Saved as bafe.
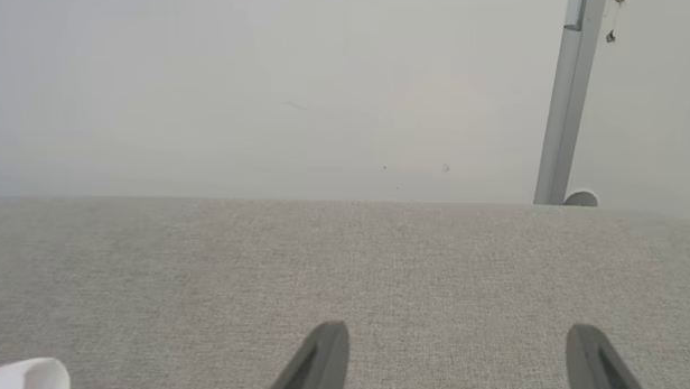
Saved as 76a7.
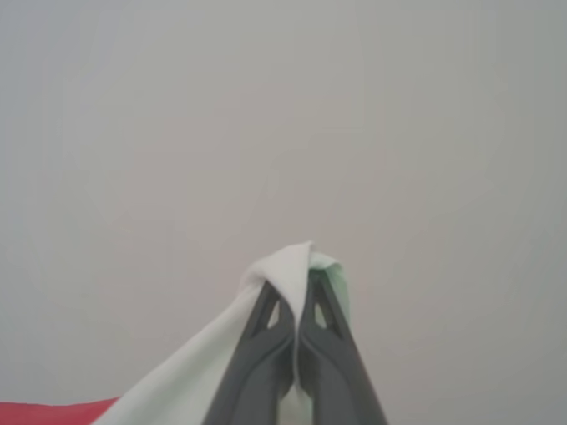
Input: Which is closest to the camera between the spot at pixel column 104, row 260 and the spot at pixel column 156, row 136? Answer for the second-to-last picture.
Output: That's the spot at pixel column 104, row 260.
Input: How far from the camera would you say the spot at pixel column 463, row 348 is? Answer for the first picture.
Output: About 27.1 centimetres from the camera.
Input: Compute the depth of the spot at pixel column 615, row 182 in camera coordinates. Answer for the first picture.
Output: 64.7 centimetres.
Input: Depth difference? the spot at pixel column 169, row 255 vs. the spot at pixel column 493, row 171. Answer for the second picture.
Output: Estimated 12.6 centimetres.
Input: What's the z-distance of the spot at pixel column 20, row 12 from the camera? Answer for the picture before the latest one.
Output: It's about 51.7 centimetres away.
